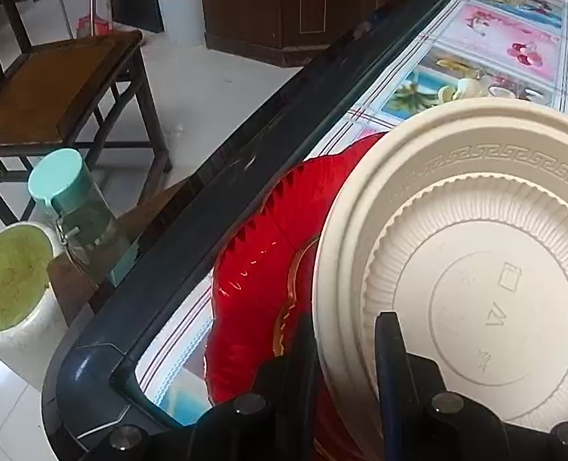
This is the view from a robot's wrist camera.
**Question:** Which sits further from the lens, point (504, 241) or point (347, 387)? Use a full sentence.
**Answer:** Comparing point (347, 387) with point (504, 241), the object at greater depth is point (504, 241).

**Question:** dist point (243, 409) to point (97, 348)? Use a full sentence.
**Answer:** The actual distance between point (243, 409) and point (97, 348) is close to 0.135 m.

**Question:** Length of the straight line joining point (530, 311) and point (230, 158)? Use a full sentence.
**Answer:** In the real scene, point (530, 311) and point (230, 158) are separated by 0.196 m, point to point.

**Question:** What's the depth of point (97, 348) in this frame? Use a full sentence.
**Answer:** The distance between the lens and point (97, 348) is 0.185 m.

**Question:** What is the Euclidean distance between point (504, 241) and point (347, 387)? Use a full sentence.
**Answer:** The real-world distance between point (504, 241) and point (347, 387) is approximately 0.098 m.

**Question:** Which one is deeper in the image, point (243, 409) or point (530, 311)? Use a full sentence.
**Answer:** Of the two, point (530, 311) and point (243, 409), the farther is point (530, 311).

